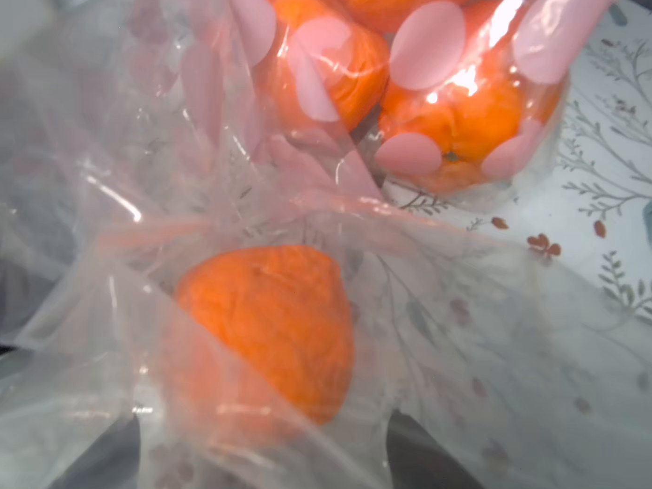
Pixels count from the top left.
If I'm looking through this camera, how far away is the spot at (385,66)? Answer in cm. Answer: I'd say 12.9cm.
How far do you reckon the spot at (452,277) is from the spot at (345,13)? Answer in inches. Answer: Around 4.6in, point to point.
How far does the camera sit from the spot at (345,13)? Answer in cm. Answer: Approximately 12.6cm.
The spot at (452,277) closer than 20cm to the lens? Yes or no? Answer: Yes
